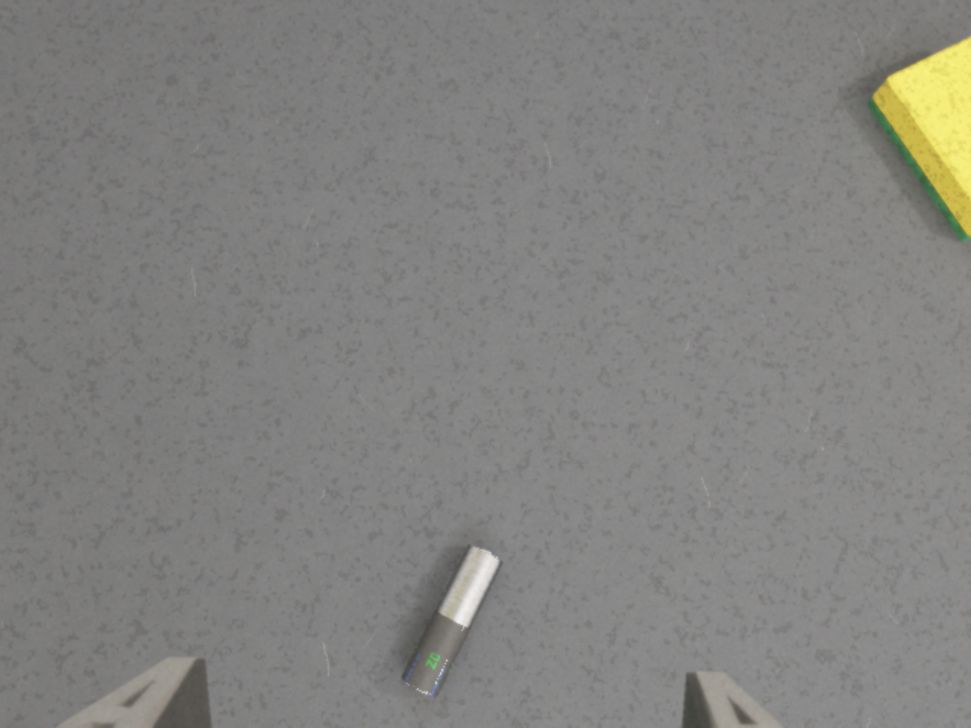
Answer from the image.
Tell me which is closer to the gripper: the sponge located at (970, 138) or the battery located at (452, 621).
the battery
by how far is the spot at pixel (598, 75) above or below the gripper axis in the wrist cam image
Report lengths in inches.
up 4.1 inches
What's the offset between my fingertips and the spot at pixel (254, 12), per axis of my own frame? Report lengths in inches.
left 5.6 inches, up 5.4 inches, forward 15.6 inches
Tell me whether the spot at pixel (598, 75) sits left of the fingers.
no
Measure the gap from the fingertips to the spot at pixel (449, 630). Report lengths in inches.
10.5 inches
